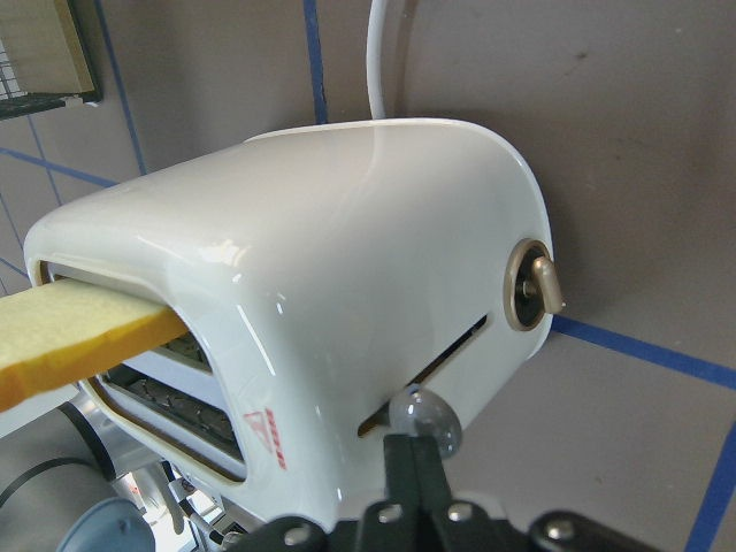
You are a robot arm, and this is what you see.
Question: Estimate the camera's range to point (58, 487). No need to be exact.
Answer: About 53 cm.

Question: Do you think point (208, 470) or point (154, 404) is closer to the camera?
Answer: Point (208, 470).

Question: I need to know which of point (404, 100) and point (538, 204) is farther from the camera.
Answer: Point (404, 100).

